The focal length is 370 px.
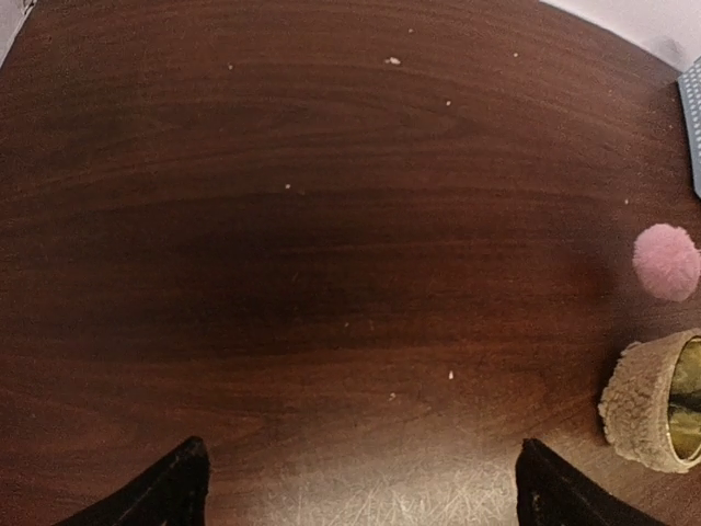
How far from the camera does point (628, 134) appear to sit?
0.32m

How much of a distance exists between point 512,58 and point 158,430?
1.355 feet

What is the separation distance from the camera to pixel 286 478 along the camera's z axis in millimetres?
183

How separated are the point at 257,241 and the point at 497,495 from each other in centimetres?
22.5

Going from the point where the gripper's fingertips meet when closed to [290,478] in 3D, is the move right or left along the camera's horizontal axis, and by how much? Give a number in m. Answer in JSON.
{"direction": "left", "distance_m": 0.040}

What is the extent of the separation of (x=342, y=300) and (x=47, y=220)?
0.20 m

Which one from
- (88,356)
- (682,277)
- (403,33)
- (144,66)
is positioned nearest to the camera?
(88,356)

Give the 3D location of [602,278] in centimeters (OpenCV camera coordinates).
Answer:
(20.0, 0.3, 26.0)

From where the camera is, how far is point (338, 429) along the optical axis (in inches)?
7.70

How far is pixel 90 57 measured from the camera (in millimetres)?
209

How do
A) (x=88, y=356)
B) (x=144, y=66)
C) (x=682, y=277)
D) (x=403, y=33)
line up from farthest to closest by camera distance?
(x=403, y=33) > (x=144, y=66) > (x=682, y=277) > (x=88, y=356)

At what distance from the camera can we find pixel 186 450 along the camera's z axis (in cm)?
8.2

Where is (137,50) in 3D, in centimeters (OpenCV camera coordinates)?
(-17.7, -17.7, 21.8)

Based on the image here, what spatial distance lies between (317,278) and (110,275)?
12.7 cm

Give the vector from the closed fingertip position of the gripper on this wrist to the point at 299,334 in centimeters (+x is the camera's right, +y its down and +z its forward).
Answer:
(-3.5, -1.9, 11.0)

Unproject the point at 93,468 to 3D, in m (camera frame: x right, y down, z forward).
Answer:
(-0.158, 0.115, 0.158)

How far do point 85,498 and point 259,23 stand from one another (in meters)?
0.36

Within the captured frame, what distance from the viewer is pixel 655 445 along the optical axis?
0.541ft

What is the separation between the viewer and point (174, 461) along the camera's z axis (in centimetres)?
7.6

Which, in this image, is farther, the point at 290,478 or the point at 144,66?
the point at 144,66

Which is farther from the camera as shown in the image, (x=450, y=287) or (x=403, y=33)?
(x=403, y=33)

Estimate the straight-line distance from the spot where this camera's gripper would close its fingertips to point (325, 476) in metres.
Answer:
0.12

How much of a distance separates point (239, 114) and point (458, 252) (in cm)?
17.3

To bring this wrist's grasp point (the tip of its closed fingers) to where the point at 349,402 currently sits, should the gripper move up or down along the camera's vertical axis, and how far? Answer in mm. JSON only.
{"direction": "down", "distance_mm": 19}

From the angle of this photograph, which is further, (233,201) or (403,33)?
(403,33)

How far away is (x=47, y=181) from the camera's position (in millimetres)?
185

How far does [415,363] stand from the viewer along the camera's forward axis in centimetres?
21.3
